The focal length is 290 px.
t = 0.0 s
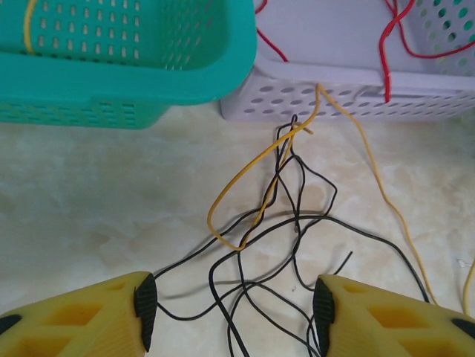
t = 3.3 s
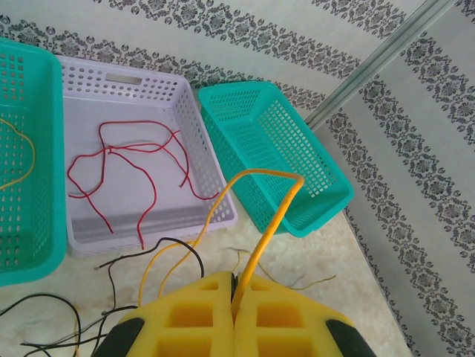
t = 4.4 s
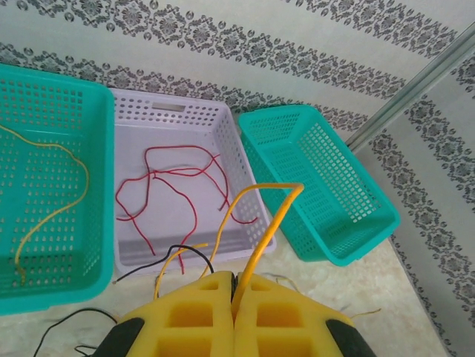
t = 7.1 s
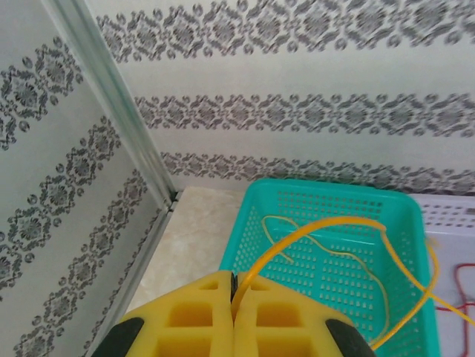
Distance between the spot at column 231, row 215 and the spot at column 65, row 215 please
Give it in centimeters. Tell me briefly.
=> 29.7 cm or so.
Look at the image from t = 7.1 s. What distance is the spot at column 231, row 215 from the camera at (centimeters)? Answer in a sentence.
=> The spot at column 231, row 215 sits about 59.9 cm away.
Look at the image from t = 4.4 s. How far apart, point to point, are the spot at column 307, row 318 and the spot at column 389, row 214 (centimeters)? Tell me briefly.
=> About 66.0 cm.
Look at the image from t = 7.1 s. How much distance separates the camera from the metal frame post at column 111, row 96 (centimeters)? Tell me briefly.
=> 49.1 cm, roughly.
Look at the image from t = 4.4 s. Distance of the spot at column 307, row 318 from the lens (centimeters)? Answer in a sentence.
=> The camera is 6.5 cm from the spot at column 307, row 318.
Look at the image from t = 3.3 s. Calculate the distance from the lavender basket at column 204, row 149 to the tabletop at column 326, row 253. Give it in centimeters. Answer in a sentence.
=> My estimate is 37.2 cm.
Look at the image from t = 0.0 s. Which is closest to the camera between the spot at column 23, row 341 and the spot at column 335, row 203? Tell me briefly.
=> Going with the spot at column 23, row 341.
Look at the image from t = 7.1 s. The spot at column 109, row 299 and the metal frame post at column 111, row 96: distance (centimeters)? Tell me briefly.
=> 37.7 cm
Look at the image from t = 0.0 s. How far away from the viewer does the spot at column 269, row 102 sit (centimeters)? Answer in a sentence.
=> I'd say 19.6 cm.
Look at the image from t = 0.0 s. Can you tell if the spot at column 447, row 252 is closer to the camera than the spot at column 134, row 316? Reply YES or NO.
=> NO
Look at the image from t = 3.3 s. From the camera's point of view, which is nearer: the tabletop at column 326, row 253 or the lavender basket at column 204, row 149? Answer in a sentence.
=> The lavender basket is the nearer one.
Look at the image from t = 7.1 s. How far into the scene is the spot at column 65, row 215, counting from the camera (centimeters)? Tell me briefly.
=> Roughly 44.7 cm from the viewpoint.
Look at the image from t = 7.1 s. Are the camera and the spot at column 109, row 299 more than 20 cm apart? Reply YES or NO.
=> YES
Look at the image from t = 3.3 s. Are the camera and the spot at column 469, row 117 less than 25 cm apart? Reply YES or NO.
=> NO
